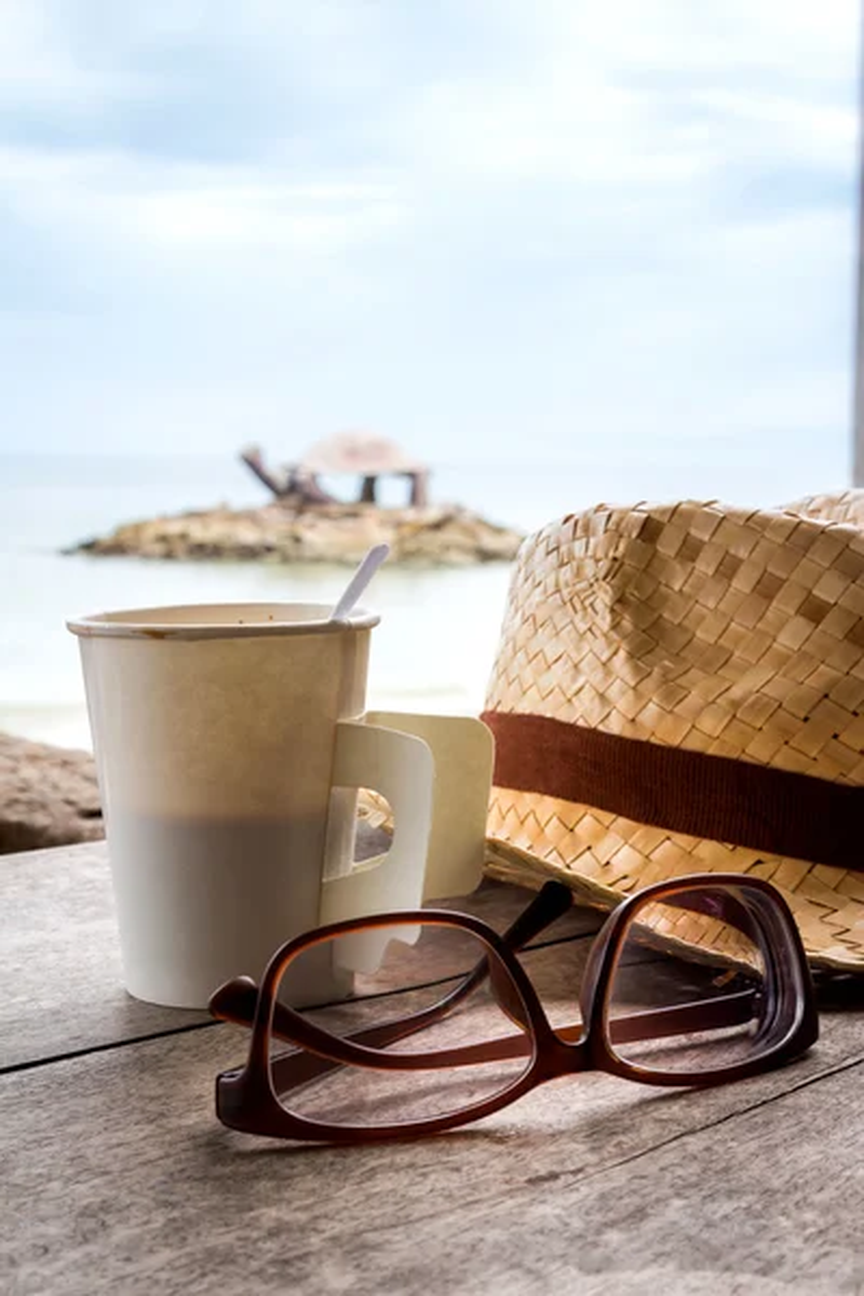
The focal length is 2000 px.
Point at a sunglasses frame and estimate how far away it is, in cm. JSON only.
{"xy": [525, 1011], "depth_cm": 41.9}
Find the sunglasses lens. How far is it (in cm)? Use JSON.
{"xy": [402, 1029], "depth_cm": 45.1}
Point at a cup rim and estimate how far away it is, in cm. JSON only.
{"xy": [219, 627], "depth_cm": 43.9}
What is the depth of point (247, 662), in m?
0.444
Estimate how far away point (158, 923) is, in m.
0.458
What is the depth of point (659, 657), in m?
0.552
